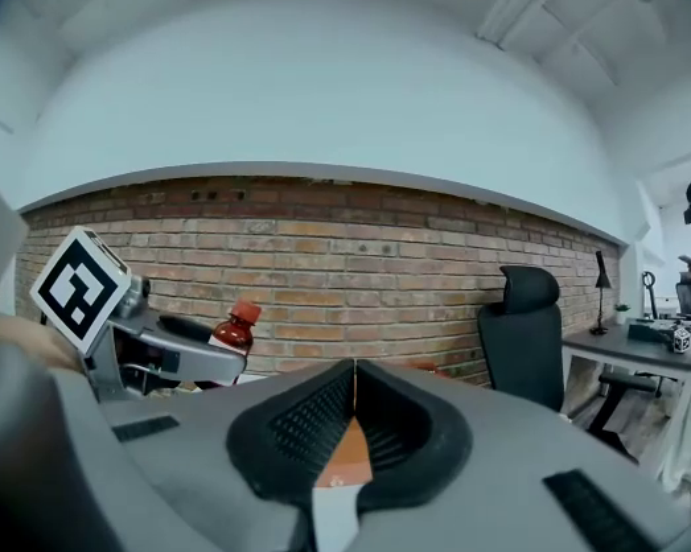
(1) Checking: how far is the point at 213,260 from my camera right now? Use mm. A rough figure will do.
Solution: About 620 millimeters.
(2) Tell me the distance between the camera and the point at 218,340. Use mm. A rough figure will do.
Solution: About 177 millimeters.
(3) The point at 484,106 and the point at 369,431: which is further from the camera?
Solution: The point at 484,106.
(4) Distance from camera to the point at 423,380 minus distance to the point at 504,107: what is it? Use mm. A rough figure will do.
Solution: About -510 millimeters.
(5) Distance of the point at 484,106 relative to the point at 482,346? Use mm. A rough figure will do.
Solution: About 989 millimeters.
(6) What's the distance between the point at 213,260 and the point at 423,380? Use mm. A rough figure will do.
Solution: About 731 millimeters.
